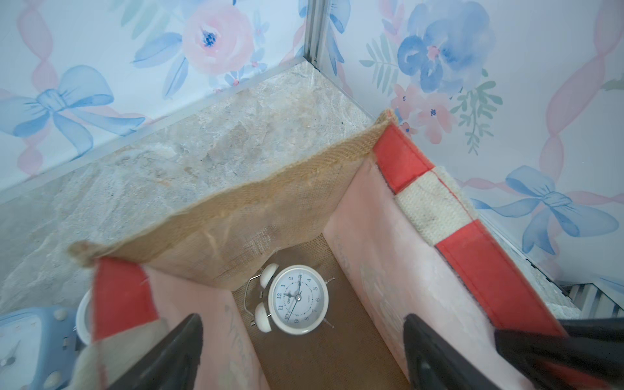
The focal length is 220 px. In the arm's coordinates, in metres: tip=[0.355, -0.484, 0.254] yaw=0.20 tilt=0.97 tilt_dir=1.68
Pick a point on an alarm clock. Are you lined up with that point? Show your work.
Alarm clock: at (298, 298)
Where the gripper would land if it went straight down: (288, 323)
Offset right in the image ≈ 0.012 m
Offset up in the image ≈ 0.025 m
Image right, in the arm's axes = (cos(yaw), sin(yaw)) = (cos(0.20), sin(0.20)) = (0.980, 0.199)
Image up, in the arm's axes = (-sin(yaw), cos(yaw)) = (-0.199, 0.980)
Move = offset right × image right + offset up × image up = 0.012 × (0.980, 0.199) + 0.025 × (-0.199, 0.980) = (0.007, 0.027) m
Target = tip + move = (0.355, -0.484) + (0.007, 0.027) = (0.362, -0.457) m
Distance to move = √(0.007² + 0.027²) = 0.028 m
Lined up (within 0.02 m)? 0.028 ≥ 0.02, so no
